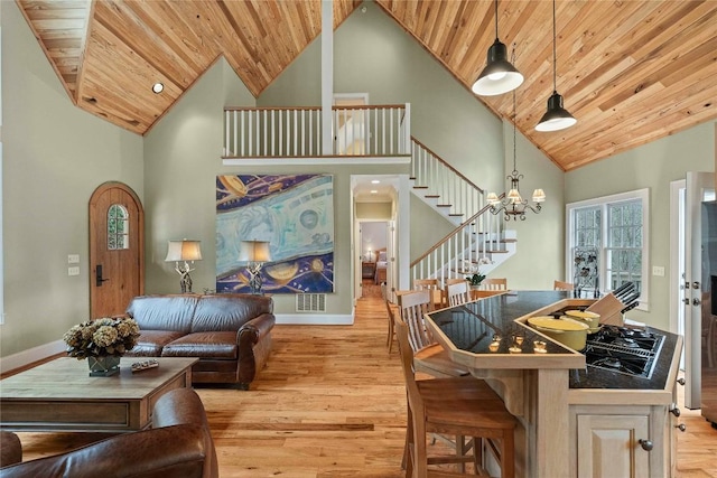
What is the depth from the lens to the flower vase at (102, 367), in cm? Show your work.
Opposite edges: (88, 366), (119, 365)
True span across the view ≈ 21.4 cm
Span in pixels = sqrt((119 - 88)^2 + (366 - 365)^2) = 31 px
Focal length ≈ 330 px
Distance from the camera = focal length * true span / span in pixels = 330 * 21.4 / 31 = 227.8 cm
